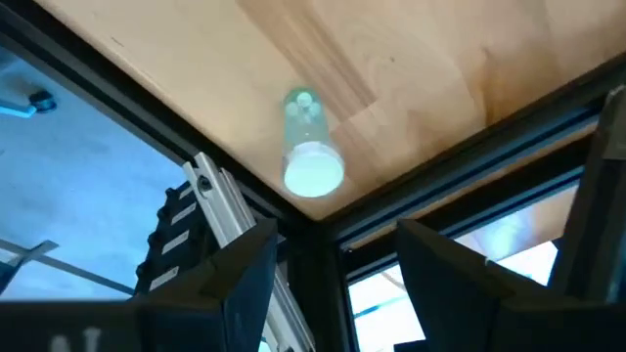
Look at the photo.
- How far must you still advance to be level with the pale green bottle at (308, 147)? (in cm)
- Close to 2.7 cm.
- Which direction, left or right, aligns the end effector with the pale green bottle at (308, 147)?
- Left, judging by the image.
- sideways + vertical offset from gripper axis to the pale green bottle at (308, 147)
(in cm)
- Shift 1.2 cm to the left and 2.1 cm up.
